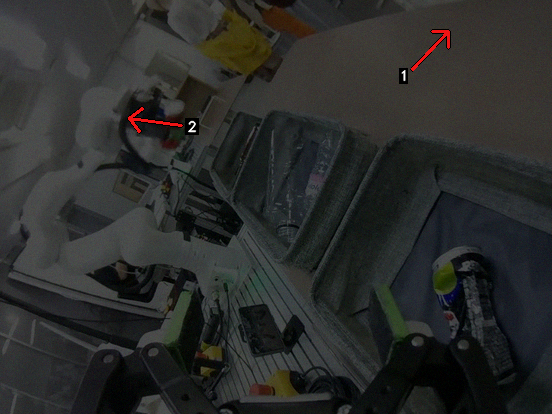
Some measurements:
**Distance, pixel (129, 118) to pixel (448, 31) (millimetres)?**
707

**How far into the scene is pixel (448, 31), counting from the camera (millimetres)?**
404

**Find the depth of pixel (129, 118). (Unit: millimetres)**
686

